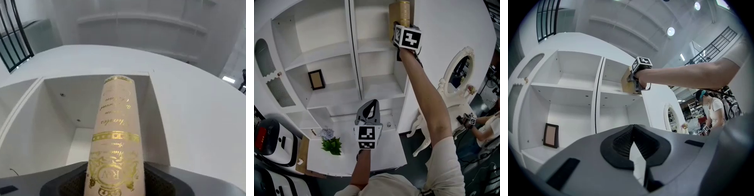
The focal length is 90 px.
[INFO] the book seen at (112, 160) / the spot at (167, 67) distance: 91.3 cm
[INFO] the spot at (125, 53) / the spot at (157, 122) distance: 105.0 cm
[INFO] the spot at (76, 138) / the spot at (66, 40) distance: 351.6 cm
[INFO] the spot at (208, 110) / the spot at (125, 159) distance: 62.7 cm
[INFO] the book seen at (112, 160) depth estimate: 7.1 cm
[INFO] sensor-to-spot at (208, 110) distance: 44.7 cm
